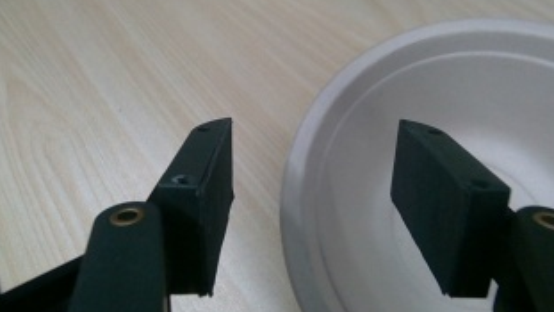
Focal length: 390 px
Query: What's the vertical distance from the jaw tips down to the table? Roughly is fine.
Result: I'd estimate 6 cm.
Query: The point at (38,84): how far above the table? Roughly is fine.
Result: Its height is 0 cm.
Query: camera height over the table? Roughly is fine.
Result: The camera is at 16 cm.
